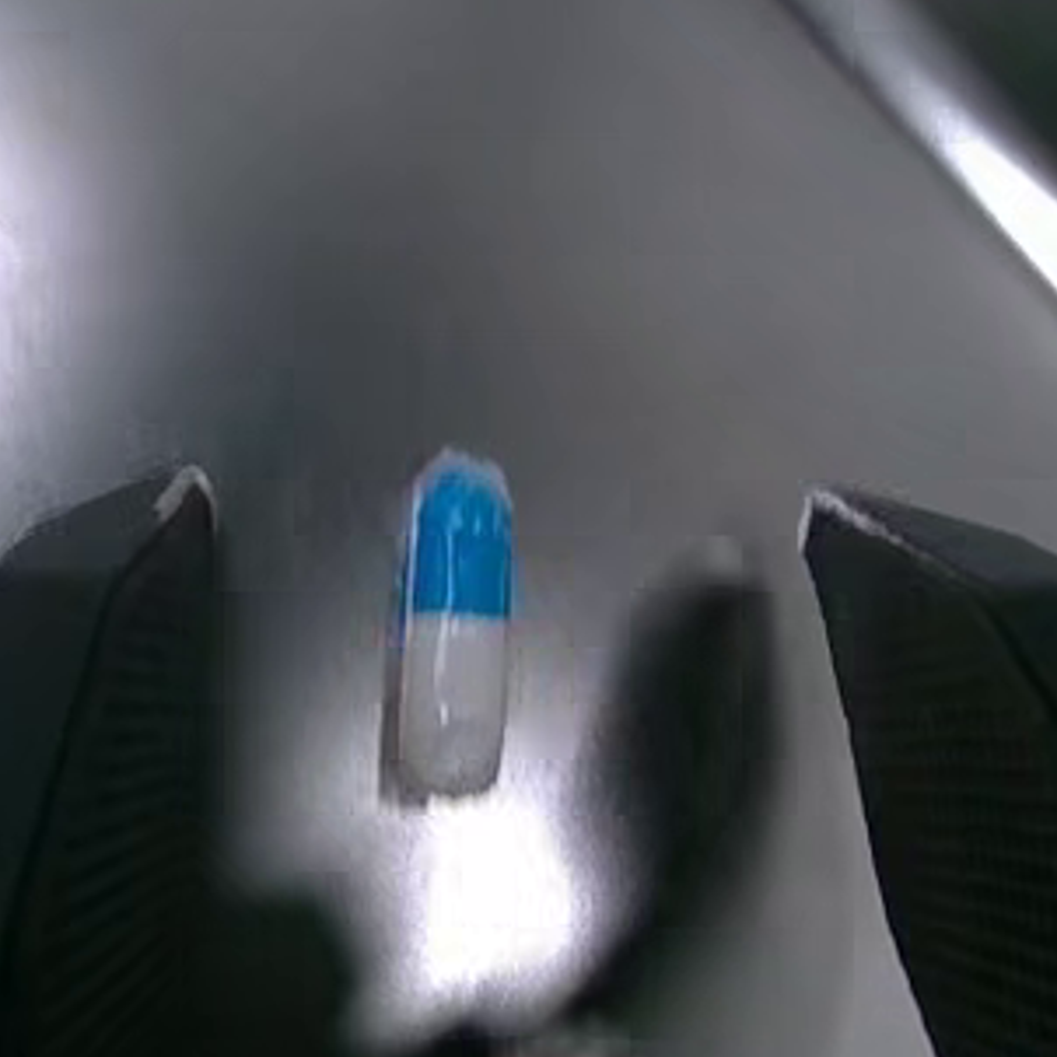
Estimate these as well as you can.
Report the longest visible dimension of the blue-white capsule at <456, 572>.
about 2.8 centimetres
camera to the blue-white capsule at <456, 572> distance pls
about 11.0 centimetres
